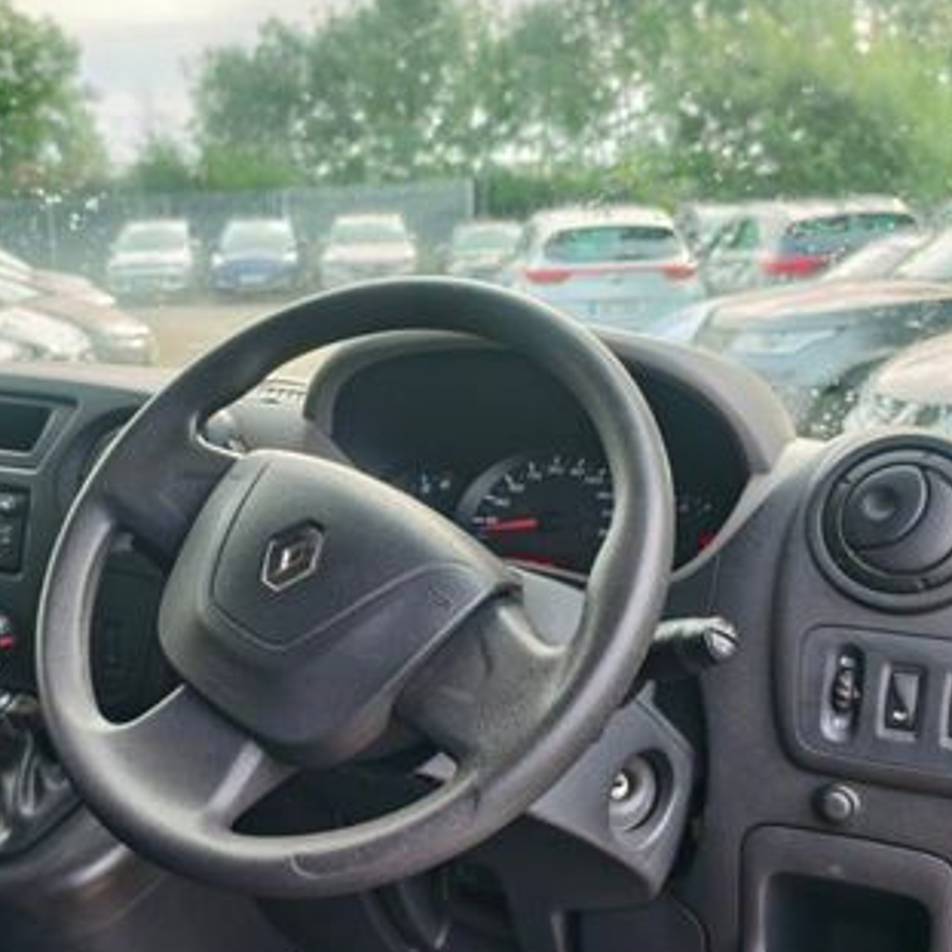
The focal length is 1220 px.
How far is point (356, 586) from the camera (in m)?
0.668
